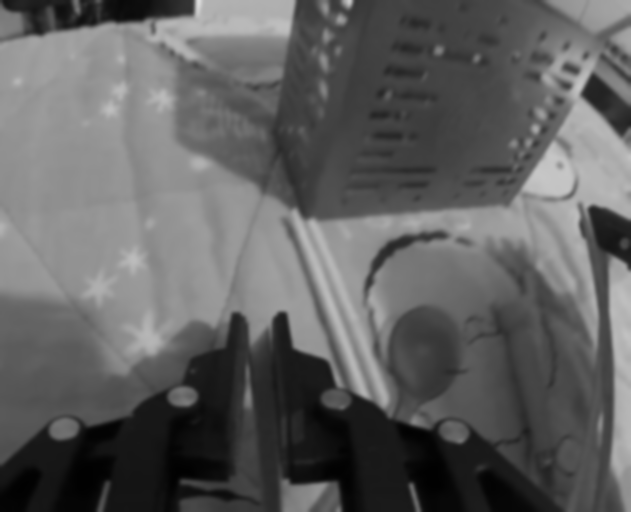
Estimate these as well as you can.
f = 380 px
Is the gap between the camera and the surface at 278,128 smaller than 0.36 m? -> yes
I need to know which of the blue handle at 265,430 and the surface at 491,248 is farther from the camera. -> I think the surface at 491,248.
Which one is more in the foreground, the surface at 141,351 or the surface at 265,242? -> That's the surface at 141,351.
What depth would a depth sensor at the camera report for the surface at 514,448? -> About 0.143 m.
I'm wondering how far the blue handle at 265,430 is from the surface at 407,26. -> Best guess: 0.138 m.
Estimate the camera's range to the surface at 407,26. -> Somewhere near 0.112 m.
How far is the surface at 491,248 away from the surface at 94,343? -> Roughly 0.208 m in a straight line.
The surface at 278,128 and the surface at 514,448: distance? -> Around 0.210 m.
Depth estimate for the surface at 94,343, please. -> That's 0.126 m.
